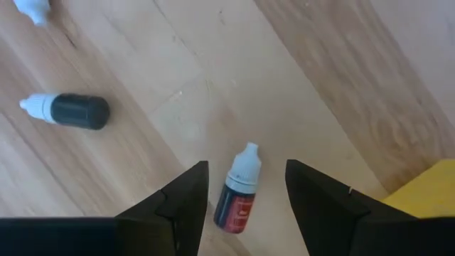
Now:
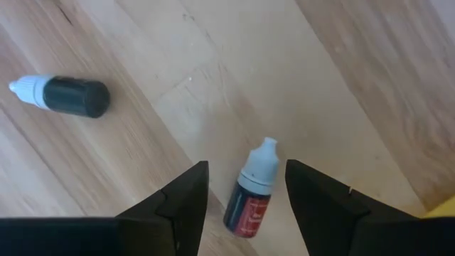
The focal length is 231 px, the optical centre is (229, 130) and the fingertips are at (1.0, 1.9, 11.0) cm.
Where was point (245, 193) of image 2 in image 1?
[232, 193]
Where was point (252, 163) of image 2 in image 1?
[237, 166]
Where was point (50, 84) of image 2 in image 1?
[57, 101]
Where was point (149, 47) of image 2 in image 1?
[144, 66]
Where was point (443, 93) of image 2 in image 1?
[401, 99]
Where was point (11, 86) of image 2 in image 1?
[21, 103]
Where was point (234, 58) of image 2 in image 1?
[218, 74]
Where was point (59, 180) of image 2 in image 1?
[63, 187]
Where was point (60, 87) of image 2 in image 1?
[66, 104]
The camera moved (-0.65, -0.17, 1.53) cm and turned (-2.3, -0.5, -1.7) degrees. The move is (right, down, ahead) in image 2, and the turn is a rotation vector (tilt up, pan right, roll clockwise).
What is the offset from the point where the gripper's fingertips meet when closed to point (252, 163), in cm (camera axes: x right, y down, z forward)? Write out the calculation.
In image 1: (237, 166)
Lens distortion: small
Corrected for the turn = (237, 166) rotated by (2.3, 0.5, 1.7) degrees = (238, 157)
Shift in x = 238 − 252 = -14 px
Pixels from centre = 238 − 229 = 9 px
Depth = (focal length × move right − pixels from centre × move ahead) / shift = (231 × (-0.65) − 9 × 1.53) / (-14) = (-150.15 − 13.77) / (-14) = -163.92 / (-14) = 11.7 cm
Right of the camera = (x − centre x) × depth / focal length = (252 − 229) × 11.7 / 231 = 1.2 cm
Down from the camera = (y − centre y) × depth / focal length = (163 − 130) × 11.7 / 231 = 1.7 cm
Offset = (right, down, depth) − fingertips = (1.2, 1.7, 11.7) − (1.0, 1.9, 11.0) = (0.2, -0.2, 0.7) cm
Is that point where the fingertips would close? maybe
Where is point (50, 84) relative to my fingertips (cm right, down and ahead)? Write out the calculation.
In image 1: (57, 101)
Lens distortion: small
Corrected for the turn = (57, 101) rotated by (2.3, 0.5, 1.7) degrees = (60, 87)
Shift in x = 60 − 50 = 10 px
Pixels from centre = 60 − 229 = -169 px
Depth = (focal length × move right − pixels from centre × move ahead) / shift = (231 × (-0.65) − (-169) × 1.53) / 10 = (-150.15 − (-258.57)) / 10 = 108.42 / 10 = 10.8 cm
Right of the camera = (x − centre x) × depth / focal length = (50 − 229) × 10.8 / 231 = -8.4 cm
Down from the camera = (y − centre y) × depth / focal length = (84 − 130) × 10.8 / 231 = -2.2 cm
Offset = (right, down, depth) − fingertips = (-8.4, -2.2, 10.8) − (1.0, 1.9, 11.0) = (-9.4, -4.1, -0.2) cm
Is that point where the fingertips would close? no
